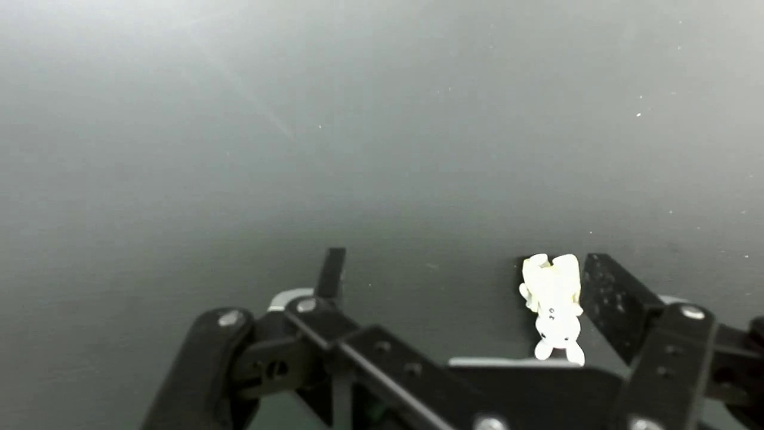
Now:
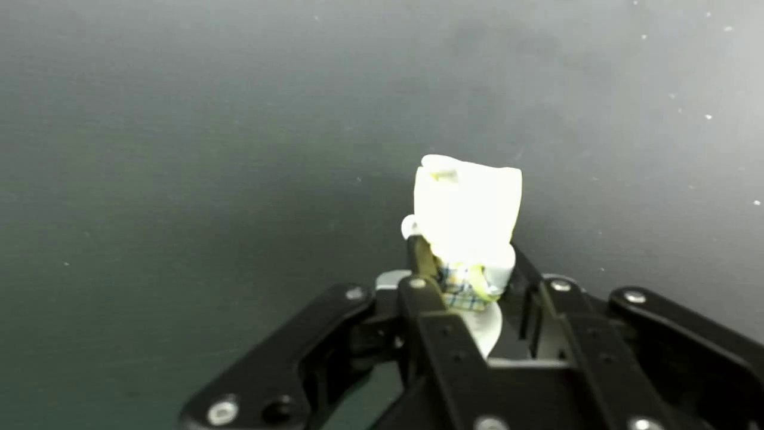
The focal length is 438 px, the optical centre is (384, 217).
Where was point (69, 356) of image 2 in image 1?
out of view
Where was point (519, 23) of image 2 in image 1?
[628, 239]
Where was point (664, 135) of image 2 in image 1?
[724, 271]
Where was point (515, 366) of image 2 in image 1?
on the gripper
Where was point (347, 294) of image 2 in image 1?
on the gripper
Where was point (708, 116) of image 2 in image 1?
[746, 255]
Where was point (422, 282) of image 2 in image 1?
on the gripper
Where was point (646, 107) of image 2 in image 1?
[710, 260]
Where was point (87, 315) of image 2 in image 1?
out of view
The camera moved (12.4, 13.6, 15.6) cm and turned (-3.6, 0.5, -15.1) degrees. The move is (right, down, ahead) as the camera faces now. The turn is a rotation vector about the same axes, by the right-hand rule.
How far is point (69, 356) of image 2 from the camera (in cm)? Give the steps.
Match in image 1: out of view, so can't triangulate
Depth by eye ~ 26.4 cm
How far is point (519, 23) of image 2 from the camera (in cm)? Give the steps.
Match in image 1: (628, 239)
Lens distortion: small
Corrected for the turn = (628, 239) rotated by (3.6, -0.5, 15.1) degrees = (611, 273)
Disparity in y = 273 - 23 = 250 px
Pixels from centre = 273 - 217 = 56 px
Depth = (focal length * move down - pixels from centre * move ahead) / disparity = (438 * 13.6 - 56 * 15.6) / 250 = (5956.8 - 873.6) / 250 = 5083.2 / 250 = 20.3 cm
